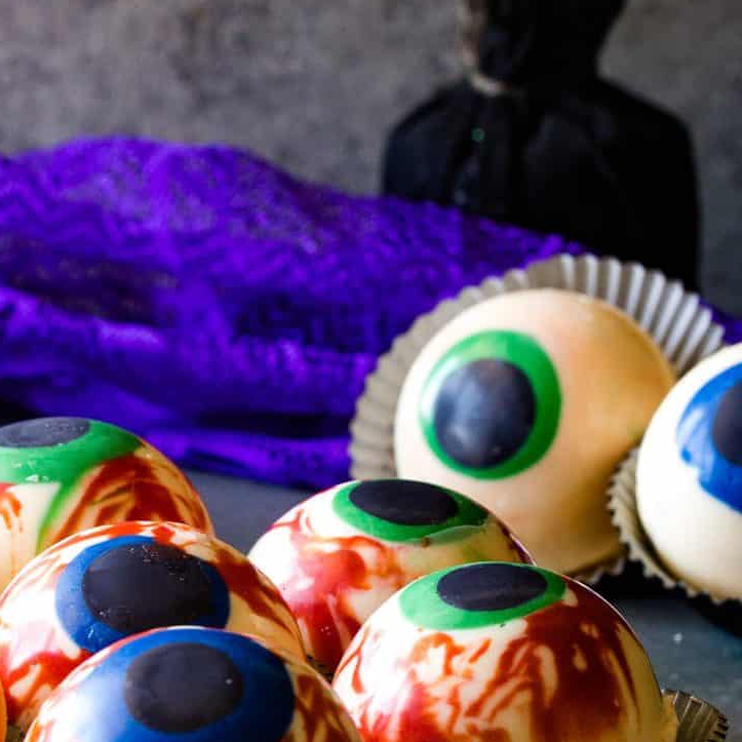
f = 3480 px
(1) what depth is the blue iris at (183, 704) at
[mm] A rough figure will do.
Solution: 591
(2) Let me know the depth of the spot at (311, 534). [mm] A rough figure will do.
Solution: 717
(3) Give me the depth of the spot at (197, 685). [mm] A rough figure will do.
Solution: 593
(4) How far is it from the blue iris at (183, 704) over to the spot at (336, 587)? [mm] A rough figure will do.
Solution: 121
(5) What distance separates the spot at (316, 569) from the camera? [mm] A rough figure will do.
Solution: 711
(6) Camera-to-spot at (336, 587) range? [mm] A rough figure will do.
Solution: 707
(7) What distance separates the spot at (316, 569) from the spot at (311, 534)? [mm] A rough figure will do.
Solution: 10
